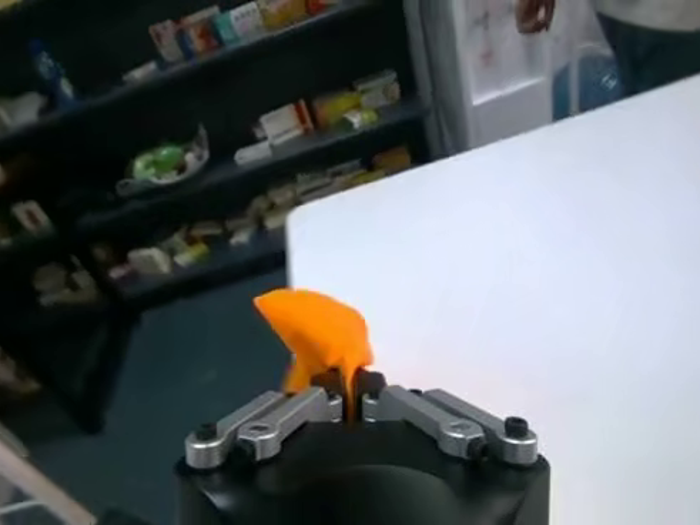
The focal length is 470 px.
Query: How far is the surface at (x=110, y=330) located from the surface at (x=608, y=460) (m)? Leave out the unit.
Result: 1.9
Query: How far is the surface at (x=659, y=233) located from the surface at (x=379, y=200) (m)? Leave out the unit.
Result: 0.3
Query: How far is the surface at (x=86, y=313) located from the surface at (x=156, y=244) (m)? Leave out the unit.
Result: 0.4
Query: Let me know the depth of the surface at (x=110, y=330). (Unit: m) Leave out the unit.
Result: 1.8
